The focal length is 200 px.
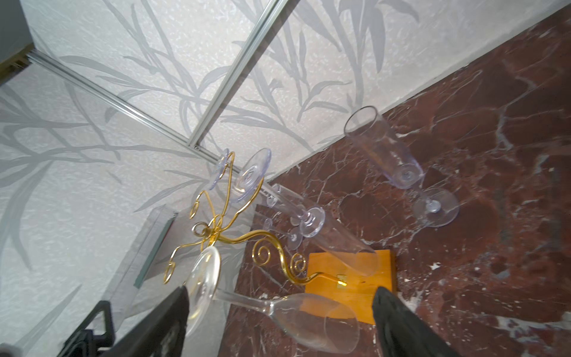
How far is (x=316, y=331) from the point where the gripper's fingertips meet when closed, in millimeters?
178

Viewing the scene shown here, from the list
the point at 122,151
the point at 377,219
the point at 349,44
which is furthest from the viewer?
the point at 122,151

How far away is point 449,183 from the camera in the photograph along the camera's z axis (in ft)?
1.205

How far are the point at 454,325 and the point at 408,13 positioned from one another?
1.792ft

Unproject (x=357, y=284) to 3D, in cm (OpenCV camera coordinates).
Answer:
(15.8, 19.6, 40.1)

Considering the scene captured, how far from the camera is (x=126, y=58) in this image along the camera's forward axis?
64.9cm

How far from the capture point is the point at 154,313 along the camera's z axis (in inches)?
2.98

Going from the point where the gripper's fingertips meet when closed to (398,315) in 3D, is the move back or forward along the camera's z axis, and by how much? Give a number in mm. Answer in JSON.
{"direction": "back", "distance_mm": 21}

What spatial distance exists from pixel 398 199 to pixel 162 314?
466 millimetres

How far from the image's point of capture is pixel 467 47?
0.451 m

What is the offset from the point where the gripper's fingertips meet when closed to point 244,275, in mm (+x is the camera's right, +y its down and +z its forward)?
(-134, 304, 702)

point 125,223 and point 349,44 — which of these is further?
point 125,223

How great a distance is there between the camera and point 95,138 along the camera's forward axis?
0.735m

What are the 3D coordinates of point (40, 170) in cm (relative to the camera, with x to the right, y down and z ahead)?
(-74.4, -3.0, 62.8)

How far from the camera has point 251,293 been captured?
27.81 inches

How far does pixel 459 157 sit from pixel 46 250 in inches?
41.95

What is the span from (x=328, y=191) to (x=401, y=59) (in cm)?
36.8

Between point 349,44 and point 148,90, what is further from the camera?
point 148,90

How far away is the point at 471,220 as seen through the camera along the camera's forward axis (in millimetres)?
320

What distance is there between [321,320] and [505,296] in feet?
0.810

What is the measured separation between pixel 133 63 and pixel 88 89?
10.13 inches

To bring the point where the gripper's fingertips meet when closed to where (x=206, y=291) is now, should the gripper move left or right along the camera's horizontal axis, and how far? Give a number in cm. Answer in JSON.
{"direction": "left", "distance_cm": 6.0}

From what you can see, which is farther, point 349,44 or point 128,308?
point 128,308

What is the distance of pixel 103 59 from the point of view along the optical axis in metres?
0.667

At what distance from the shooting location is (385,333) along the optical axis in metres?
0.082

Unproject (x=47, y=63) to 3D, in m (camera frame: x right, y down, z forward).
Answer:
(-0.799, -0.380, 0.697)

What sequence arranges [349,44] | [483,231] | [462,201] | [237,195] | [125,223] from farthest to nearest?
[125,223], [349,44], [462,201], [483,231], [237,195]
